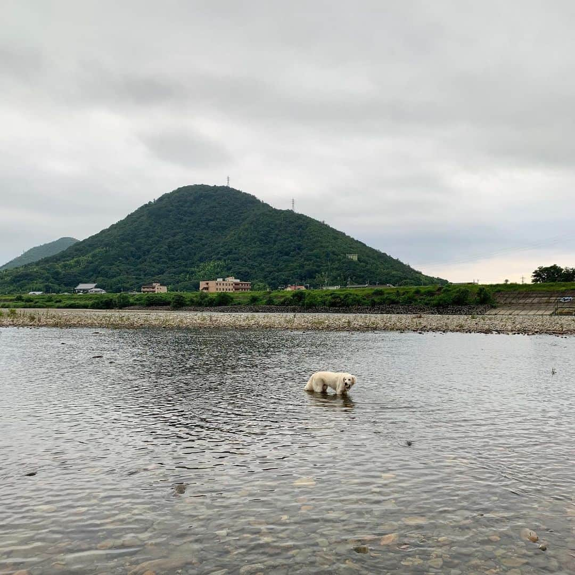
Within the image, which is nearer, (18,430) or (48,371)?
(18,430)

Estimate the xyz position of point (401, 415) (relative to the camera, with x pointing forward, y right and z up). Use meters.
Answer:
(14.92, 3.73, -4.19)

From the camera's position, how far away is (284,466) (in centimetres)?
1016

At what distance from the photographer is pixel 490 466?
10141 millimetres

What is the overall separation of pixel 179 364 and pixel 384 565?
904 inches

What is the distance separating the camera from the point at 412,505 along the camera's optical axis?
8.23m

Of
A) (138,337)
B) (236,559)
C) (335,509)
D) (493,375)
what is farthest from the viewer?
(138,337)

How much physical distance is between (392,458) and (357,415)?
13.8ft

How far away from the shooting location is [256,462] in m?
10.4

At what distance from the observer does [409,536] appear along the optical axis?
713 centimetres

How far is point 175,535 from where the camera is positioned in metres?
7.11

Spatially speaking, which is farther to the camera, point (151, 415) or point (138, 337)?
point (138, 337)

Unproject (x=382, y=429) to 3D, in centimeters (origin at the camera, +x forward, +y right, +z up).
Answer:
(1317, 274, -411)

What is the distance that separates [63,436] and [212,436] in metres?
4.03

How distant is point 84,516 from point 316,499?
4.06m

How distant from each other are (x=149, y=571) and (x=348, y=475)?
4695mm

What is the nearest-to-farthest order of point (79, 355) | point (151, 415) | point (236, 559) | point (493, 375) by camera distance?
1. point (236, 559)
2. point (151, 415)
3. point (493, 375)
4. point (79, 355)

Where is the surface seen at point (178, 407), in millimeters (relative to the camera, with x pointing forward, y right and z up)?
(16047, -3828, -4203)

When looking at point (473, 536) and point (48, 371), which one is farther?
point (48, 371)

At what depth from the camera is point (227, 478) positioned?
9.44 meters

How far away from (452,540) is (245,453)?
210 inches

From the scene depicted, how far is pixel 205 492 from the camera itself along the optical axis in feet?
28.6

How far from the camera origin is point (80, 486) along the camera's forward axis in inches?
356
